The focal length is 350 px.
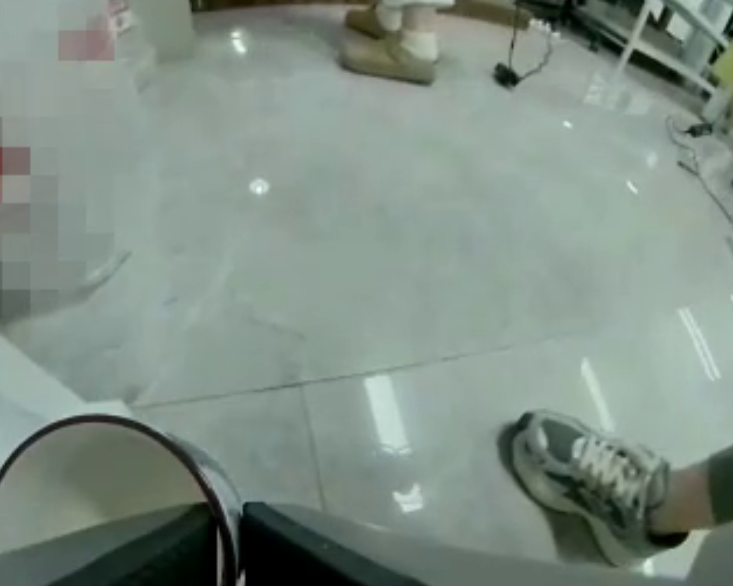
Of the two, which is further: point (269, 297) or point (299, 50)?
point (299, 50)

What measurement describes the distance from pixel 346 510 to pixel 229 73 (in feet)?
3.393

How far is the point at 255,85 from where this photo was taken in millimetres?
821

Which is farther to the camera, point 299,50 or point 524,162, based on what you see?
point 299,50

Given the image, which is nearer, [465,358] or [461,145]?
[465,358]

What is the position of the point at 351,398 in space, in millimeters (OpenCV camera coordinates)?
(-13, 117, 396)

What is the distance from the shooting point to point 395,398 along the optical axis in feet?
1.344

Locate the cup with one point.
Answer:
(94, 496)

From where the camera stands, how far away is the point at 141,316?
380 mm

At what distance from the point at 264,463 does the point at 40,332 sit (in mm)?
344

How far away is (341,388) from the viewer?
398 millimetres

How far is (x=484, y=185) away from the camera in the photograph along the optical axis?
719mm

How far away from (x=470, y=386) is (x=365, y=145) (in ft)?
1.637

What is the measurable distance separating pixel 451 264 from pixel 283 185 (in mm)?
297

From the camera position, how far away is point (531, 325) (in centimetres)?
53.2

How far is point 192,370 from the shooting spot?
360 millimetres

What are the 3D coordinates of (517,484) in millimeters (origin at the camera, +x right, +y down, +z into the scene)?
(186, 210, 390)

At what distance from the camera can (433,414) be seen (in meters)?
0.411
